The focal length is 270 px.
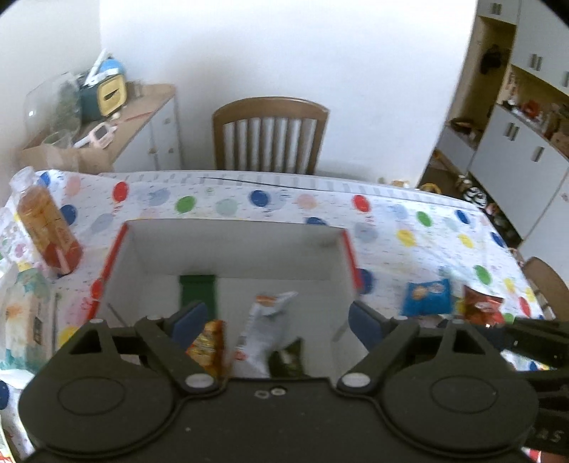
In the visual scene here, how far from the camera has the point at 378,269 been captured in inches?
16.25

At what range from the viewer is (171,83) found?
2.947 feet

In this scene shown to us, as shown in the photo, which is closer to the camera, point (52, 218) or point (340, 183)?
point (52, 218)

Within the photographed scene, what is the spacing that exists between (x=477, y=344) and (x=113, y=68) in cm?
113.0

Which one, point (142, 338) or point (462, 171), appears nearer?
point (142, 338)

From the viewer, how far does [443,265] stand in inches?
17.09

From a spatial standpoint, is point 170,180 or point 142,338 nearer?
point 142,338

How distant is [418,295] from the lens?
13.70 inches

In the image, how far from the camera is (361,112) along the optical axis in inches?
41.18

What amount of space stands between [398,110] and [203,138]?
904 millimetres

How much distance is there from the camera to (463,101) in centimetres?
212.0

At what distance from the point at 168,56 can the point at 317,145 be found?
73.5 cm

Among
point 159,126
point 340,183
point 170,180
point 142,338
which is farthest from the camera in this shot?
point 159,126

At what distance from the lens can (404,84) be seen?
93.0 cm

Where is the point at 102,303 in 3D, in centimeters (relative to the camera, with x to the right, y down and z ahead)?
(-18.2, 6.2, 22.3)

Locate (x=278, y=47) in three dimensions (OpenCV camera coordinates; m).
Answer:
(-0.002, -0.759, 0.833)

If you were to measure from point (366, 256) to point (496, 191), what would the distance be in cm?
229.9

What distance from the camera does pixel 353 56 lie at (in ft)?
2.81

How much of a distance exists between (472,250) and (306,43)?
3.024 feet

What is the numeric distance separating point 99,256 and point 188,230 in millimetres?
201

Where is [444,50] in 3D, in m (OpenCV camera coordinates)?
(0.737, -0.857, 0.771)

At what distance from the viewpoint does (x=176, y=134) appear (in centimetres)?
102.4

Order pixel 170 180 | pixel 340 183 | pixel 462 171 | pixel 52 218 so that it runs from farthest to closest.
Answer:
1. pixel 462 171
2. pixel 340 183
3. pixel 170 180
4. pixel 52 218
